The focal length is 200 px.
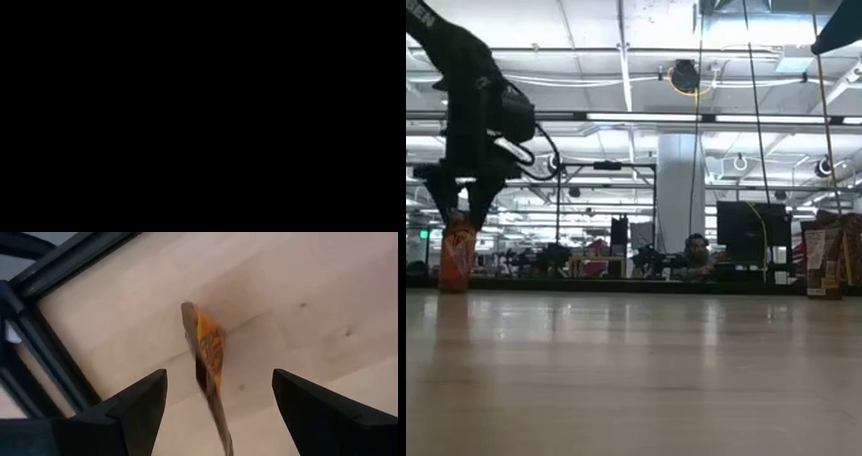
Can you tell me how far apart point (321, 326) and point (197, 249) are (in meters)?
0.134

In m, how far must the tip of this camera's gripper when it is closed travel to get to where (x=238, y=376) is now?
0.101

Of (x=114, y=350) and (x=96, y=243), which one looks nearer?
(x=96, y=243)

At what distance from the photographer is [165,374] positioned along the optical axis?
0.100 metres

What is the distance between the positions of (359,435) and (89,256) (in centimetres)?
21.1

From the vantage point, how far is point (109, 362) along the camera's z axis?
8.34 inches

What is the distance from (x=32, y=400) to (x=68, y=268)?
0.466 ft

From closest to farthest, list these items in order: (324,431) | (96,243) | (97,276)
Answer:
(324,431), (96,243), (97,276)

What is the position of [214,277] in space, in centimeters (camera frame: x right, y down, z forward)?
(1.3, -6.2, 18.1)

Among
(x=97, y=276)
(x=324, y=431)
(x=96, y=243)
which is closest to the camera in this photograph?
(x=324, y=431)

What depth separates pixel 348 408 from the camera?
6.3cm

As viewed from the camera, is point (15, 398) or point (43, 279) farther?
point (15, 398)

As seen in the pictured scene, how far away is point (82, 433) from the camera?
0.141ft

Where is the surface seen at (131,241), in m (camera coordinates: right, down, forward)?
(-0.062, -0.094, 0.178)

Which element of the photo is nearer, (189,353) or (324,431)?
(324,431)

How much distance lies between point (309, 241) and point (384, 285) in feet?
0.252

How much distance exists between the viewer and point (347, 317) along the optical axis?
18.2 centimetres

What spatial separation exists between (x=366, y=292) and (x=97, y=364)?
0.268m

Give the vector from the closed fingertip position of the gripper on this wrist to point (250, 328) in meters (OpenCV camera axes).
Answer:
(0.037, -0.036, 0.082)

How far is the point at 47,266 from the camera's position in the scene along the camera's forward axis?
0.173m

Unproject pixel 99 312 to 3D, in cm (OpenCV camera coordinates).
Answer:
(-9.9, -3.3, 19.8)

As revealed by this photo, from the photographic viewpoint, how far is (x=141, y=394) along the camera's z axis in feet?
0.242

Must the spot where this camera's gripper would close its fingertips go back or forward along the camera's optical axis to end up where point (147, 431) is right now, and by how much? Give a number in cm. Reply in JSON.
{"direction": "back", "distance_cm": 3.1}

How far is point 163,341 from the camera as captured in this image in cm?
20.1

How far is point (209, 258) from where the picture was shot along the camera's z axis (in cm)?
17.7

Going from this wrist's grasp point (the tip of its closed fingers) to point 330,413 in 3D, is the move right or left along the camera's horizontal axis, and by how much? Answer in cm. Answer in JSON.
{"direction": "right", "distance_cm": 3.2}

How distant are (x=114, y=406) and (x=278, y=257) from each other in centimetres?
17.3
